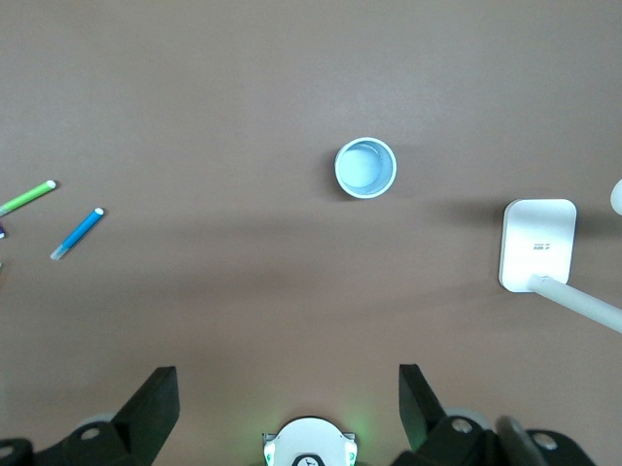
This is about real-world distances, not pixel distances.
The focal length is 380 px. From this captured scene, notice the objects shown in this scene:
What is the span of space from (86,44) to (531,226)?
81.3cm

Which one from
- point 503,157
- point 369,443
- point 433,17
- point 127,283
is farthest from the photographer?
point 369,443

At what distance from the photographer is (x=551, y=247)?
0.656 metres

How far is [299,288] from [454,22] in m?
0.517

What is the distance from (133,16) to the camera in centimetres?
60.5

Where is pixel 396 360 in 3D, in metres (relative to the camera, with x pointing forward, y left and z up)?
(0.722, -0.159, -0.243)

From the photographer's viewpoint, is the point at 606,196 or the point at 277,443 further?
the point at 277,443

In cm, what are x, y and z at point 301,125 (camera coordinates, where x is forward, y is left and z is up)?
(63.6, 2.0, 18.4)

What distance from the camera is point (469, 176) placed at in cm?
64.8

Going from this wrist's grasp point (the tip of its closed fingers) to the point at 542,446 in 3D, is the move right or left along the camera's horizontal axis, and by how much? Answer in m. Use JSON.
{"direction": "right", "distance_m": 0.068}

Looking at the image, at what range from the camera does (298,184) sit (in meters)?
0.657

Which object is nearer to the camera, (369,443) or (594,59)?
(594,59)

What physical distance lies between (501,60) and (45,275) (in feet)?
2.930

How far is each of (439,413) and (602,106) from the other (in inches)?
28.49

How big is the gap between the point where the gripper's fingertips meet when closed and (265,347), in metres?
0.584

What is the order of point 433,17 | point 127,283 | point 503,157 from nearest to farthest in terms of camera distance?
point 433,17 → point 503,157 → point 127,283

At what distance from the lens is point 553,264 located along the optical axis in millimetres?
662

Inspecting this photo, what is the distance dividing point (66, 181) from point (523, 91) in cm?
80.0

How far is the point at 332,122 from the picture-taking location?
634 mm

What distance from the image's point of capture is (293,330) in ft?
2.340

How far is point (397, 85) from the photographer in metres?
0.620

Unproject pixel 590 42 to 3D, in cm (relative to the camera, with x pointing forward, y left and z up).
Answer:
(60.0, -44.6, 31.0)

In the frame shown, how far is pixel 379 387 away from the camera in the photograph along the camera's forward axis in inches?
28.92

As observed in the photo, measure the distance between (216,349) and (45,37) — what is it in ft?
2.009

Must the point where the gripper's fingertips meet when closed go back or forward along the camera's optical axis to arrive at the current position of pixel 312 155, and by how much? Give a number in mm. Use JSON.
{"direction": "forward", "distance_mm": 482}

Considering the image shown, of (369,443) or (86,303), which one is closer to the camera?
(86,303)

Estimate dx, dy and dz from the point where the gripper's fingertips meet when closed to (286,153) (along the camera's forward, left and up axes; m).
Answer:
(0.482, 0.036, 0.198)
